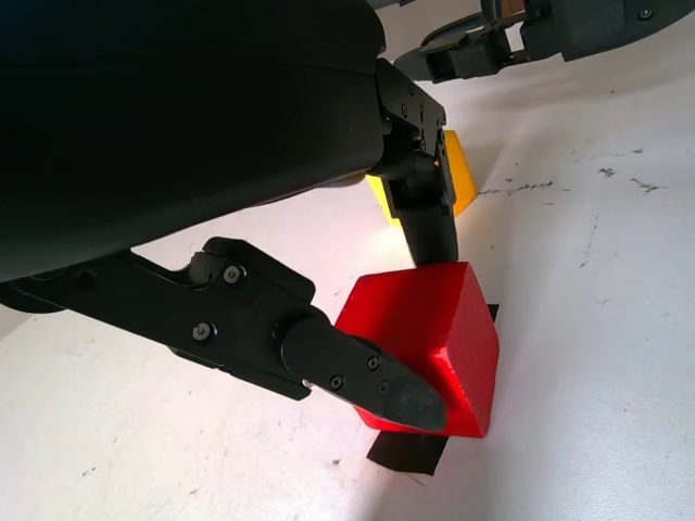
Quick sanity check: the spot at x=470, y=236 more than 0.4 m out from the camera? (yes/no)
no

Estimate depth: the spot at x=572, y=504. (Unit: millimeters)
124 mm

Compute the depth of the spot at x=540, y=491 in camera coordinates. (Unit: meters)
0.130 m

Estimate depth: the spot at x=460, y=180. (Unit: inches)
9.9 in

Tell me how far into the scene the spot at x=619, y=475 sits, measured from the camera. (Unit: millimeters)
125 mm

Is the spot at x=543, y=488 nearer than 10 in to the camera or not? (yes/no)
yes

